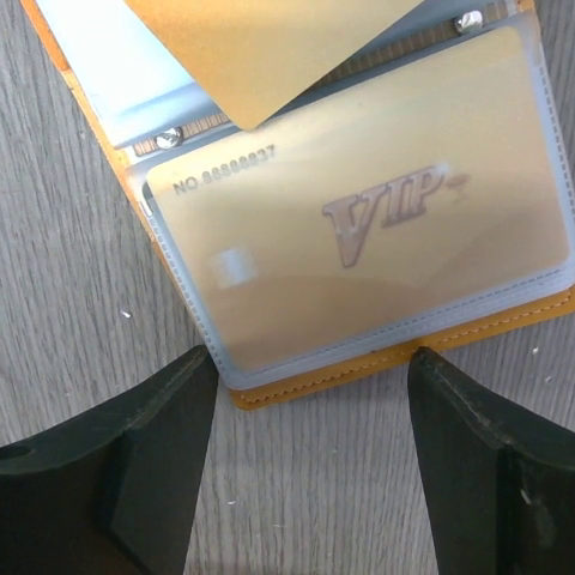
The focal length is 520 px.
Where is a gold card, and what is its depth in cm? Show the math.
Position in the image: (356, 215)
Opposite edges: (188, 273), (545, 140)
Span in pixels = √((545 − 188)² + (273 − 140)²) = 381 px
Physical span ≈ 8.5 cm
Distance from the camera = focal length × physical span ÷ span in pixels = 520 × 8.5 ÷ 381 = 11.6 cm
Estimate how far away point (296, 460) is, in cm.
16.9
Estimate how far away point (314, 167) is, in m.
0.11
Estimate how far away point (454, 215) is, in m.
0.12
